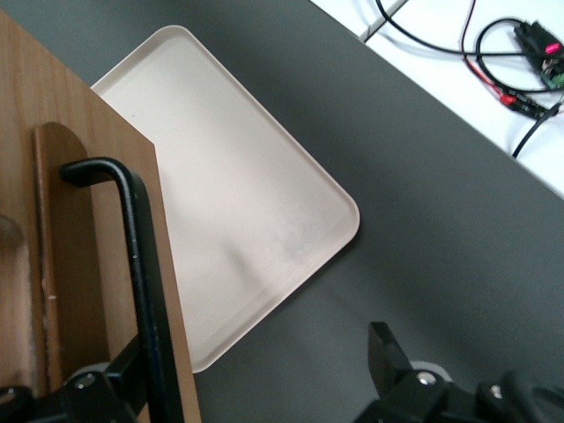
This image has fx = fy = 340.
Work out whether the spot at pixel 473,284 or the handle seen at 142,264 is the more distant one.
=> the spot at pixel 473,284
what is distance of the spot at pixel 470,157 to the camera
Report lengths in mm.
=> roughly 383 mm
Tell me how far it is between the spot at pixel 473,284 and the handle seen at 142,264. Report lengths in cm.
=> roughly 34.5 cm
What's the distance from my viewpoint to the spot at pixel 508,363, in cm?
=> roughly 33.7 cm
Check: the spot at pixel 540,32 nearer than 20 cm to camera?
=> no
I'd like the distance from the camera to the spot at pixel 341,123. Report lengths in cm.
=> roughly 41.3 cm
